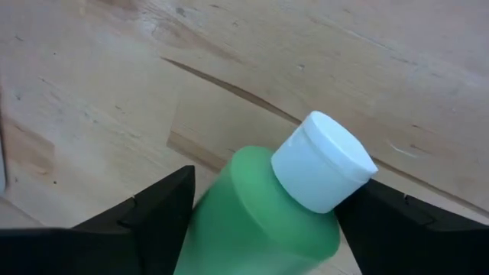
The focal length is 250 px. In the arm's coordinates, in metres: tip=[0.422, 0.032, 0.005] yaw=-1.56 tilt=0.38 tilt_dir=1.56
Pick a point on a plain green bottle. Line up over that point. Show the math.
Plain green bottle: at (258, 234)
Where the gripper would land: (267, 177)
Offset right in the image ≈ 0.008 m (measured in the arm's xy plane; from this camera angle, the point appears left of the landing spot)
Offset up in the image ≈ 0.001 m
Image right, in the arm's axes = (cos(yaw), sin(yaw)) = (cos(-1.56), sin(-1.56)) = (0.011, -1.000)
Image up, in the arm's axes = (-sin(yaw), cos(yaw)) = (1.000, 0.011)
Move = offset right * image right + offset up * image up = 0.008 * (0.011, -1.000) + 0.001 * (1.000, 0.011) = (0.001, -0.008) m
Target = tip + move = (0.422, 0.032) + (0.001, -0.008) = (0.423, 0.024) m
Length of the move = sqrt(0.001^2 + (-0.008)^2) = 0.008 m
Lined up before the move (within 0.02 m)? 0.008 < 0.02, so yes
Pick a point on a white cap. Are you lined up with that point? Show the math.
White cap: at (323, 165)
Where the gripper would land: (267, 177)
Offset right in the image ≈ 0.023 m
Offset up in the image ≈ 0.020 m
Image right, in the arm's axes = (cos(yaw), sin(yaw)) = (cos(-1.56), sin(-1.56)) = (0.011, -1.000)
Image up, in the arm's axes = (-sin(yaw), cos(yaw)) = (1.000, 0.011)
Move = offset right * image right + offset up * image up = 0.023 * (0.011, -1.000) + 0.020 * (1.000, 0.011) = (0.020, -0.023) m
Target = tip + move = (0.422, 0.032) + (0.020, -0.023) = (0.442, 0.009) m
Length of the move = sqrt(0.020^2 + (-0.023)^2) = 0.030 m
Lined up (within 0.02 m)? 0.030 >= 0.02, so no
